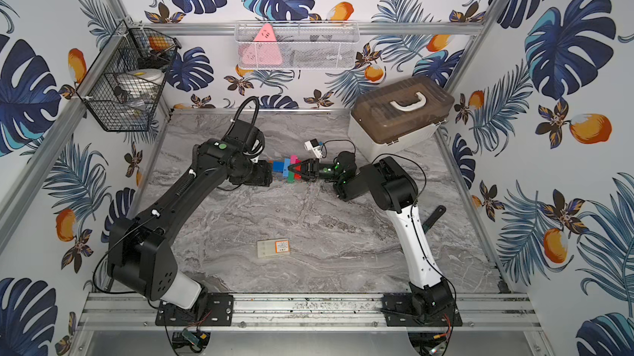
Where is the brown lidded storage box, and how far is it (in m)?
(417, 104), 0.967 m
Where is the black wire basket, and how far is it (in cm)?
(121, 91), 85.2 cm
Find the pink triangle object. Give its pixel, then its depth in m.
(264, 50), 0.919 m
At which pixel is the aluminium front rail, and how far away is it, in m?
(481, 311), 0.774 m
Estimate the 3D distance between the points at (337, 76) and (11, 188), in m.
1.016
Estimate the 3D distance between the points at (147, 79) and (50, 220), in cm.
42.6
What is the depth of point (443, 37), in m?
1.004
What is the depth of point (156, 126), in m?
1.192
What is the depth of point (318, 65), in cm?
93.0
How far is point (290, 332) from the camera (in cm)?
73.5
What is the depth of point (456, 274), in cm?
82.4
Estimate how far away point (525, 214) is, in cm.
79.3
